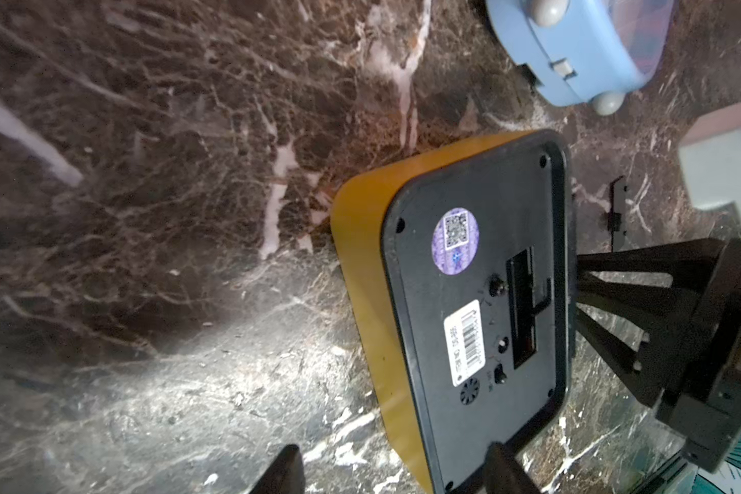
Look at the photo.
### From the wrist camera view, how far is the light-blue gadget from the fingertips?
155 mm.

